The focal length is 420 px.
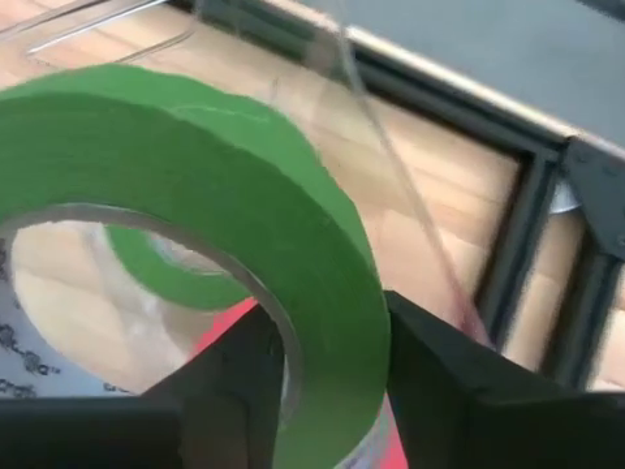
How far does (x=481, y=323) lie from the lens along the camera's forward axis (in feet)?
0.834

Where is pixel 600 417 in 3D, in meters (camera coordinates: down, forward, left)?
(0.017, 0.039, -0.026)

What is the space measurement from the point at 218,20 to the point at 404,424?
266 millimetres

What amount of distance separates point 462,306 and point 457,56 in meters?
1.153

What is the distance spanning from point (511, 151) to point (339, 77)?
0.397 ft

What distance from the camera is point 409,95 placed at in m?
0.265

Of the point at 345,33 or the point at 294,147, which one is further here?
the point at 345,33

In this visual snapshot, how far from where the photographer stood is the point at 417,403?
7.9 centimetres

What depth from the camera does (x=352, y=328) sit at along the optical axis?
0.275 ft

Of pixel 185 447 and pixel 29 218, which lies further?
pixel 29 218

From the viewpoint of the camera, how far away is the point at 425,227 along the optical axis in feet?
0.883

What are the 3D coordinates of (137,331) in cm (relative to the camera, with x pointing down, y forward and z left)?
(5.6, 24.0, 10.2)

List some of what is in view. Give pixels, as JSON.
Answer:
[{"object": "green ring", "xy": [339, 341]}]

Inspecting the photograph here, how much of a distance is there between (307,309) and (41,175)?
0.052m

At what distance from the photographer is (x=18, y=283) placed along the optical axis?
0.772ft

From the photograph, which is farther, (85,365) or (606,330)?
(606,330)

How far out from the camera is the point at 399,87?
0.265 metres

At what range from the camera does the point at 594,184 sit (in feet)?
0.863
